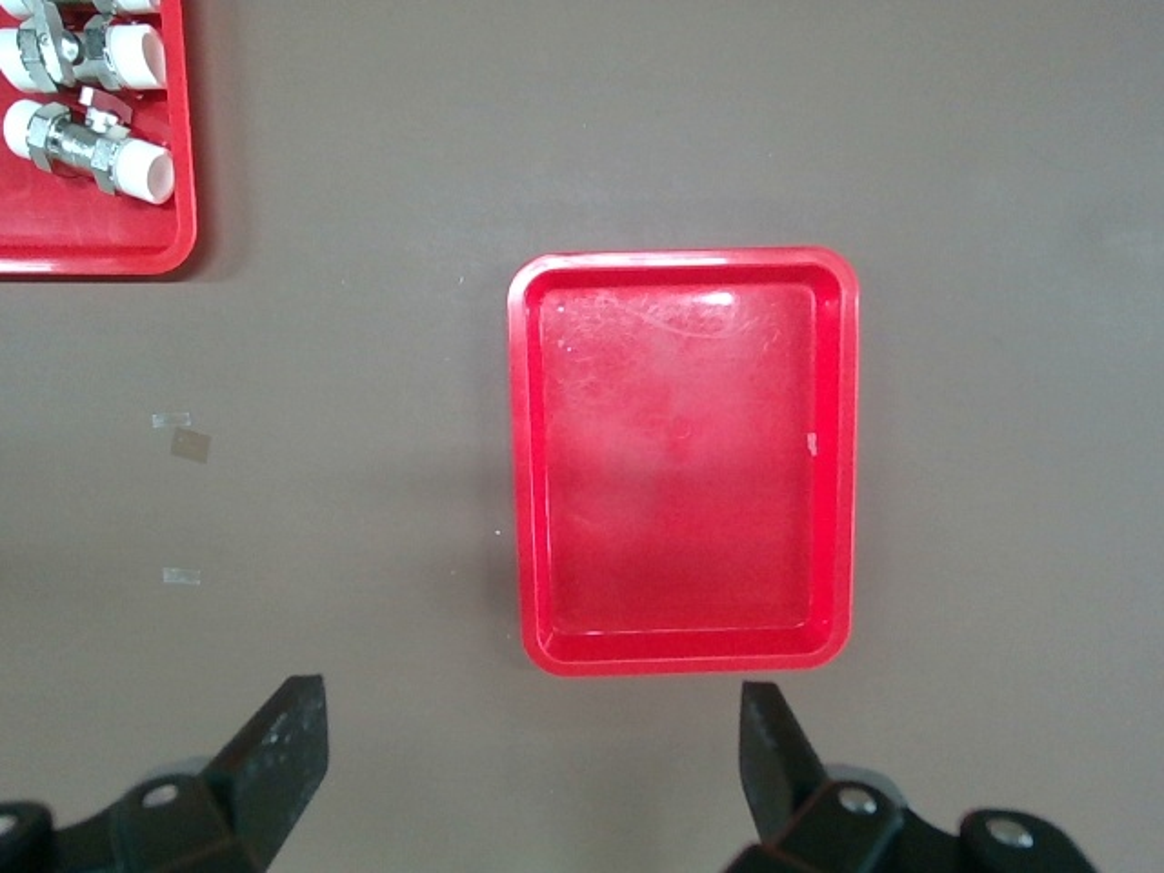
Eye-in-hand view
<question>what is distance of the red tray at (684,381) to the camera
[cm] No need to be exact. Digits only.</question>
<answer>57</answer>
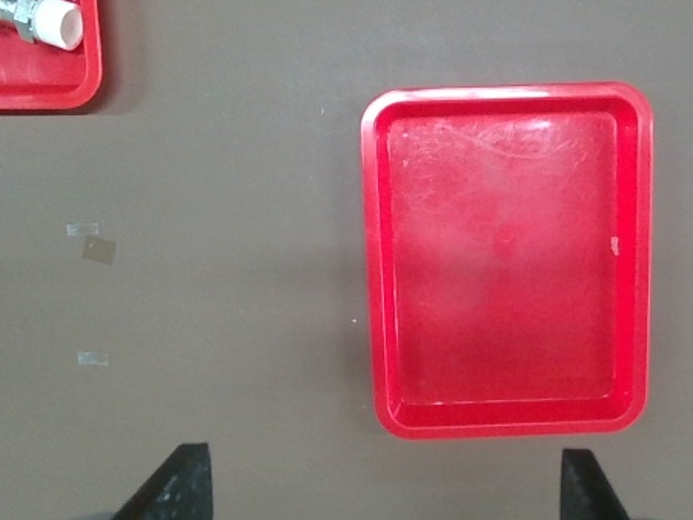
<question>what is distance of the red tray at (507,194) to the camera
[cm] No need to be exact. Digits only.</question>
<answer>58</answer>
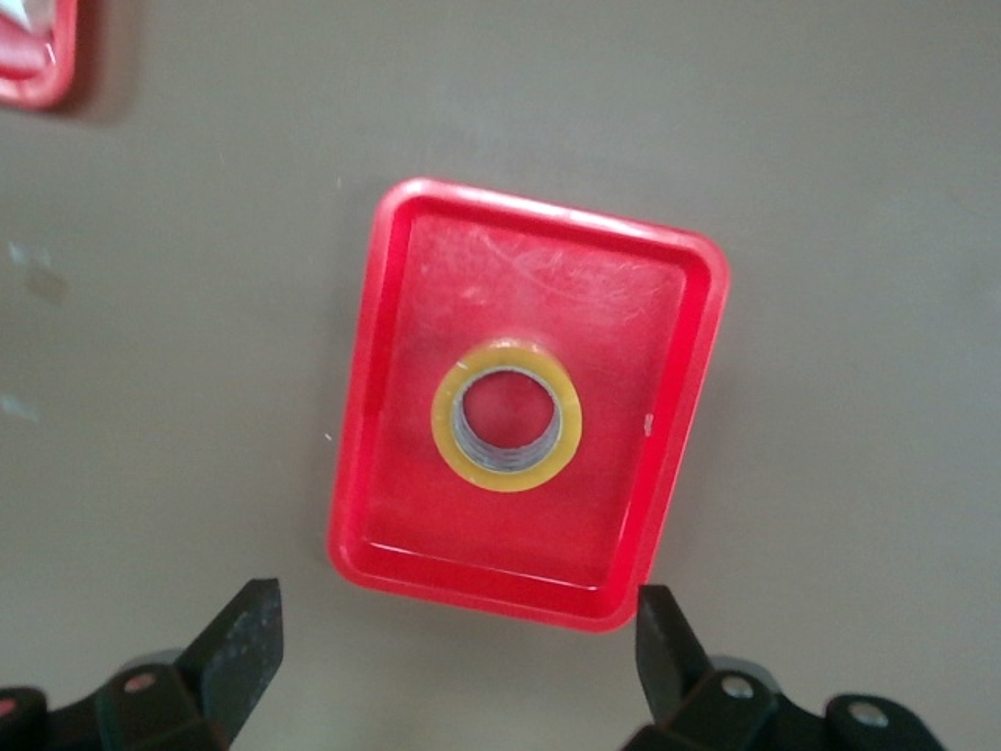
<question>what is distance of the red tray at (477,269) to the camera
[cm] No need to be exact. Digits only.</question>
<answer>48</answer>
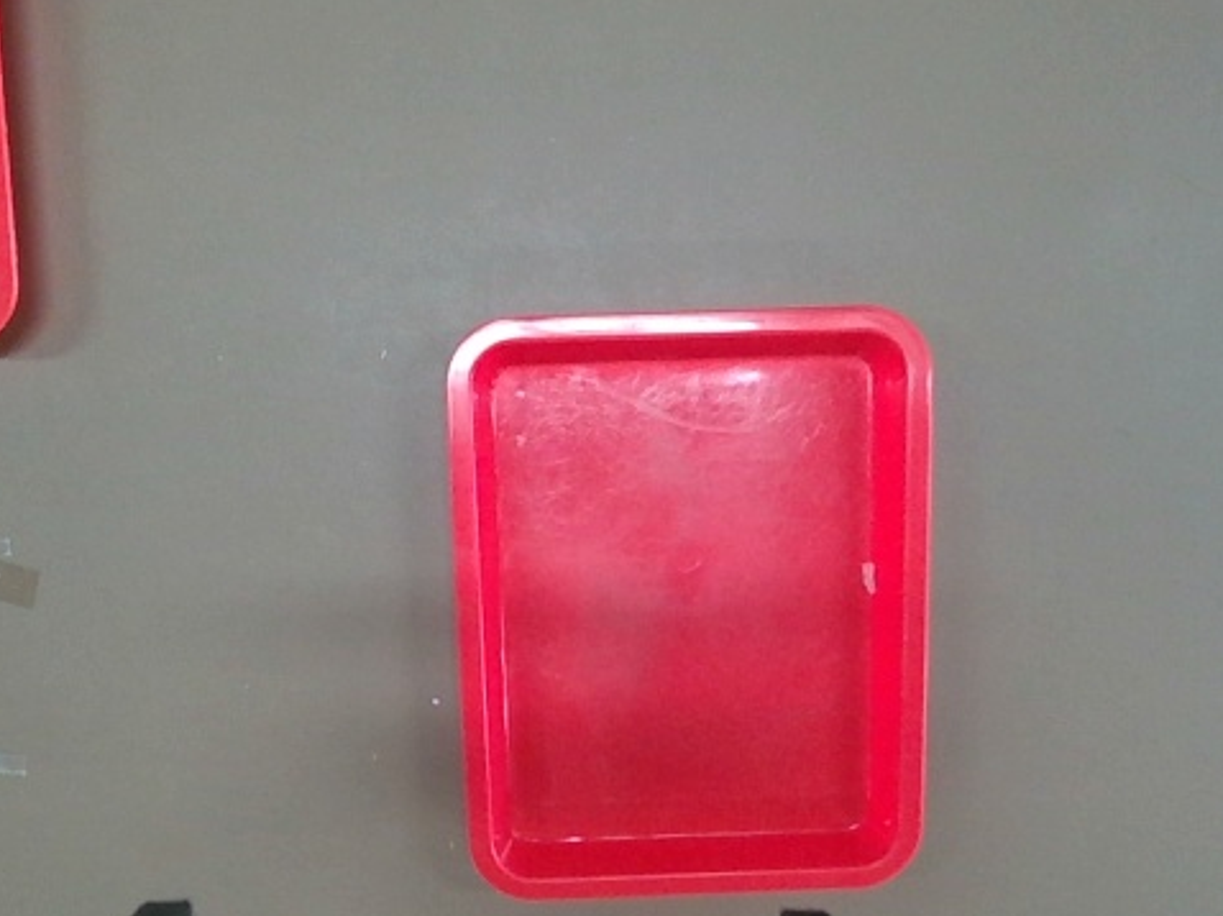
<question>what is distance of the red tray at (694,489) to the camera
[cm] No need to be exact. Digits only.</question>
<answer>58</answer>
